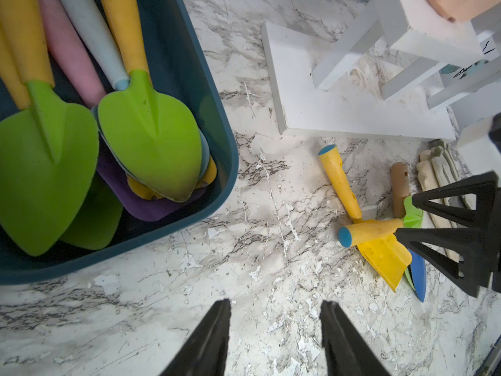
Q: To get my fingers lined up with the storage box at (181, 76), which way and how far do I move sideways, in cm? Return JSON. Positive means right.
A: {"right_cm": -9.2}
Q: Q: in the gripper's frame, how should the end effector translate to align with the shovel at (41, 146), in cm? Return JSON. Positive means right and up.
A: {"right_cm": -16.9, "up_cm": 4.6}
Q: I need the approach-axis distance from the fingertips to the storage box. (Unit: cm) Return JSON.
A: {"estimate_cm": 17.1}
Q: Suppose you drive the end effector forward by 4 cm. Would you still come up short of the shovel at (41, 146)? Return JSON.
A: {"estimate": true}
Q: Up or down, and how much, to bring the fingers in line with the storage box in the wrist camera picture, in cm? Return JSON. Use signs: + is up.
A: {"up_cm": 8.9}
